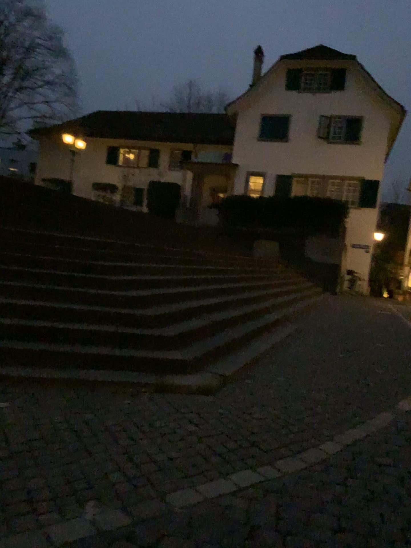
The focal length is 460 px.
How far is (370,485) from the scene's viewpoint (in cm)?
276

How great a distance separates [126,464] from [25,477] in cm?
56

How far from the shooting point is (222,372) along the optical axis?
4520 mm

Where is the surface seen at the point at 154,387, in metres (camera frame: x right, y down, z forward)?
(-0.44, 1.05, 4.00)

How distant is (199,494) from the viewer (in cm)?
250

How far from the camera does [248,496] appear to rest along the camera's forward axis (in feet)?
8.31

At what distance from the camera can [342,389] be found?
4.64 meters

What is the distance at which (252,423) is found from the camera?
355 centimetres

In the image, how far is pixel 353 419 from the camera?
3893mm

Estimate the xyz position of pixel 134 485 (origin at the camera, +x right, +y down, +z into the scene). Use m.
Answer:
(-0.38, 1.20, 2.51)

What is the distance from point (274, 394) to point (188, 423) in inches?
46.9

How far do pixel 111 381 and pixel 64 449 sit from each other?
1.21 metres

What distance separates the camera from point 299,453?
3158mm

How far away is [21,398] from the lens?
3504mm

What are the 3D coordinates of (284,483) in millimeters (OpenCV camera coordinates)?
(477, 1286, 2723)
